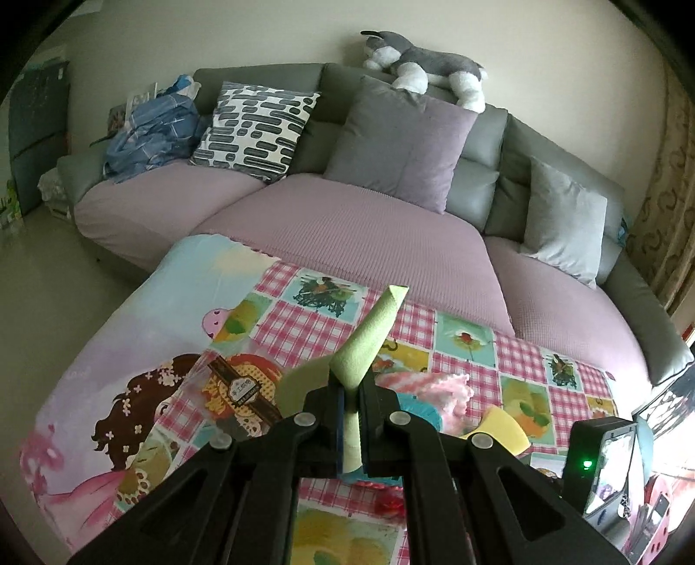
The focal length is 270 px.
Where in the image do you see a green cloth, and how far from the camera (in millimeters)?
(369, 337), 105 millimeters

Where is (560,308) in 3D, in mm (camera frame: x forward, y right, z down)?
(559, 589, 26)

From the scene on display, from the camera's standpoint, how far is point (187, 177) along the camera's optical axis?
722mm

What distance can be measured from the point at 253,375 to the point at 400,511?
202 mm

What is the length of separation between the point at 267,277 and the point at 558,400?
565 millimetres

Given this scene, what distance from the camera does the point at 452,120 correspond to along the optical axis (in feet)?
2.128

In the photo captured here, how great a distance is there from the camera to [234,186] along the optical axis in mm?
737

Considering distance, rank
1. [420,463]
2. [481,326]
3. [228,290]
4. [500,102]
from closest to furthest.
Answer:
[420,463]
[228,290]
[481,326]
[500,102]

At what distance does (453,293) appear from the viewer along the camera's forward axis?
0.513 m

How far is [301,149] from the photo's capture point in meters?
0.897

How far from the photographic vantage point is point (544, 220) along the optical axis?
27.78 inches

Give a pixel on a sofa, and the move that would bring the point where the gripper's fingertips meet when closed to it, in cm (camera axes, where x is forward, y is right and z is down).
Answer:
(348, 226), offset (49.0, 0.4, -20.8)

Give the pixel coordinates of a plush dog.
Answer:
(428, 68)

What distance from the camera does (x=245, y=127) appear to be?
74.3cm

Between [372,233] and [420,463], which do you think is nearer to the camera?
[420,463]

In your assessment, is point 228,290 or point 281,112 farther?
point 281,112

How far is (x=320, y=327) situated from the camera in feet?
1.249

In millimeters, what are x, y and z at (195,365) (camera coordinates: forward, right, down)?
(291, -190, 83)

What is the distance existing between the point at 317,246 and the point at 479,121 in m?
0.870

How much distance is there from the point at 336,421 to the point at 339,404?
10mm
